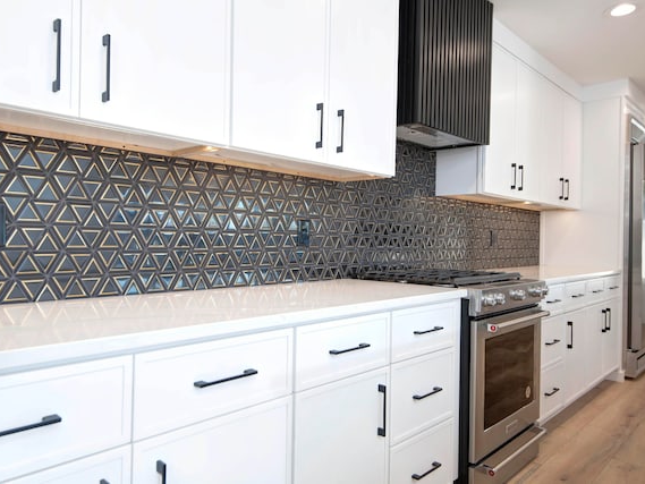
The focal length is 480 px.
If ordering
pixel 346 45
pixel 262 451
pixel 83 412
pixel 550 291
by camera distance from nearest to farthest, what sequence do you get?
1. pixel 83 412
2. pixel 262 451
3. pixel 346 45
4. pixel 550 291

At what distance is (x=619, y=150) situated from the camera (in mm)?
4083

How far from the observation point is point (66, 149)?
4.74 ft

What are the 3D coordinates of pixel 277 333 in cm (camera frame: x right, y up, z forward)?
(-13, -25, 132)

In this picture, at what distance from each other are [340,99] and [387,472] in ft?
4.61

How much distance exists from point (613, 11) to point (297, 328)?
288cm

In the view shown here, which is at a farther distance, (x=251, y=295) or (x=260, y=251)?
(x=260, y=251)

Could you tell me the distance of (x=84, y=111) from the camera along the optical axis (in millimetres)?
1173

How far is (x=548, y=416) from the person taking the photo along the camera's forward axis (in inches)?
117

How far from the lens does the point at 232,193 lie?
1903mm

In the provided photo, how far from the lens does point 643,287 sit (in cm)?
428

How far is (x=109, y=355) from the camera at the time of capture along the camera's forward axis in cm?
98

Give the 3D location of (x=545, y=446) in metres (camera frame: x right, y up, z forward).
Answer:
(1.26, -1.15, 2.69)

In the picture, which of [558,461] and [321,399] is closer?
[321,399]

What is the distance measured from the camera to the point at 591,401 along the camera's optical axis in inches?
138

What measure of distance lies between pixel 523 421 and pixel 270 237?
5.15ft

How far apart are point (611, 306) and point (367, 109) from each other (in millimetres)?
3136

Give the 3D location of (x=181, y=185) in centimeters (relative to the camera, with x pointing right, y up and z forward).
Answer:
(-51, 21, 174)

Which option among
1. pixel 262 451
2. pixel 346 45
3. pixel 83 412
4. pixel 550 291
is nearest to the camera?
pixel 83 412

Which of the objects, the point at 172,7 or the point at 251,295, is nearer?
the point at 172,7

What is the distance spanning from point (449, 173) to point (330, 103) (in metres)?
1.41

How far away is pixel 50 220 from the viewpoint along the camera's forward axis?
1.41 metres

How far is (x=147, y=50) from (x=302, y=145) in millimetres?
617
